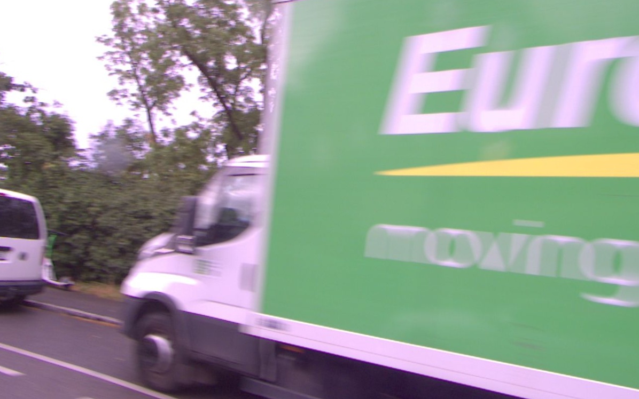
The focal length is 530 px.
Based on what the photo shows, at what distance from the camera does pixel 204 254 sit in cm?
480

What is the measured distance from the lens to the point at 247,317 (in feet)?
14.4

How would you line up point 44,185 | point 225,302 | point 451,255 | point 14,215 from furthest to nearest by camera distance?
point 44,185, point 14,215, point 225,302, point 451,255

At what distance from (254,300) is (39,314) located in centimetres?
643

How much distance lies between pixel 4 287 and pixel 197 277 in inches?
188

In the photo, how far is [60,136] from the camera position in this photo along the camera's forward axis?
1396 cm

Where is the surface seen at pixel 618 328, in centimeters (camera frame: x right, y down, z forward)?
(148, 61, 244)

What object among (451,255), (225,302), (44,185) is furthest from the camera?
(44,185)

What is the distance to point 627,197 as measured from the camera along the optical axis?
8.32ft

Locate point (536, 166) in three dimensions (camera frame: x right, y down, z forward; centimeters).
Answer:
(120, -18, 284)

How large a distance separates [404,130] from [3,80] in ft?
61.3

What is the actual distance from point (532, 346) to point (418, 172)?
3.95 feet

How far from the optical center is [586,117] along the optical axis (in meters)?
2.71

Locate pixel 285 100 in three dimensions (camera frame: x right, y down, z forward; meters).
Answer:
(-0.24, -0.70, 4.02)

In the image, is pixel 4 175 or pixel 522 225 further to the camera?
pixel 4 175

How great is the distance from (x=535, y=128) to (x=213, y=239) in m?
3.00

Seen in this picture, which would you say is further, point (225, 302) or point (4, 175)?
point (4, 175)

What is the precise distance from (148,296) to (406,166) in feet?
10.1

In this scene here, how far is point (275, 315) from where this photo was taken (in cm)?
379

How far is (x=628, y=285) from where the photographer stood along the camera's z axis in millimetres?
2466

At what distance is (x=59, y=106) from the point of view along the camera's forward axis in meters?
14.5

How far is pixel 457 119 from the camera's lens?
10.3ft

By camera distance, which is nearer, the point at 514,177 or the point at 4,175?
the point at 514,177
